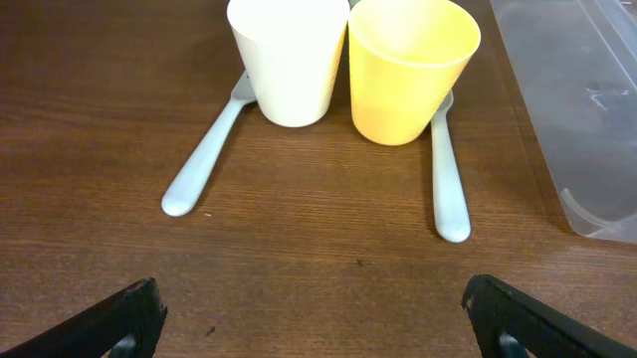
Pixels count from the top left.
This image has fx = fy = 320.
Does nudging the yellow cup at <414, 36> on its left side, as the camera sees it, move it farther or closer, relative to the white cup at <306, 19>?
farther
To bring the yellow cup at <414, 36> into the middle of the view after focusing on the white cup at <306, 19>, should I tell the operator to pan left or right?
right
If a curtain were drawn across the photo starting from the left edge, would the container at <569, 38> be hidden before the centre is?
no
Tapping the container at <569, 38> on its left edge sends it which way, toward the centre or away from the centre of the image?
away from the centre
